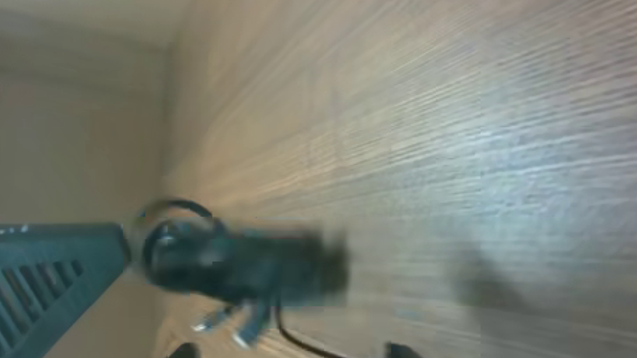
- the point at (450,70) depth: 252 millimetres
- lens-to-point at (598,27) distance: 185 millimetres
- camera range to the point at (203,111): 669 millimetres
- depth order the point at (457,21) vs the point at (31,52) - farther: the point at (31,52)
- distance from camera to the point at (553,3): 203 millimetres
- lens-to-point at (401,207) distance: 275 millimetres
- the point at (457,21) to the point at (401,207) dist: 108 millimetres
